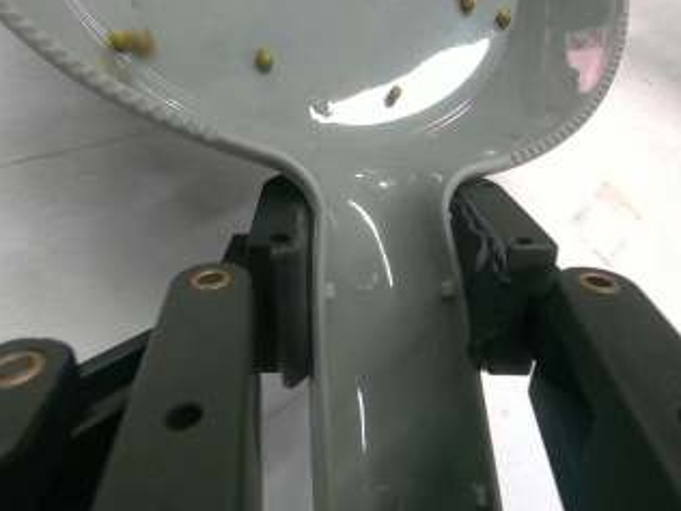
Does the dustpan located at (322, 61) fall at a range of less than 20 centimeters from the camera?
Yes.

